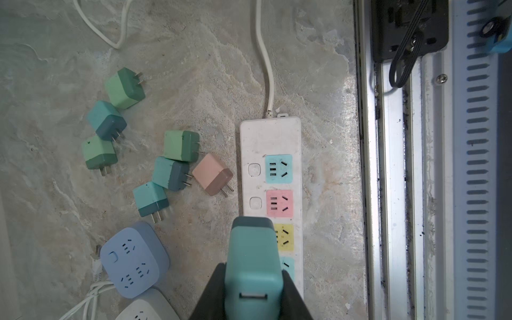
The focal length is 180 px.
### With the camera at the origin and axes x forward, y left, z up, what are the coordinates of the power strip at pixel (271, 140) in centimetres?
[22.9, -3.0, 3.5]

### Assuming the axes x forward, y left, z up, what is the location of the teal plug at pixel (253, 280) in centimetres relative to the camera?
[7.4, -0.3, -4.3]

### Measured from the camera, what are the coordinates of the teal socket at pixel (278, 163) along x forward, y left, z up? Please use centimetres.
[23.0, -4.0, 0.7]

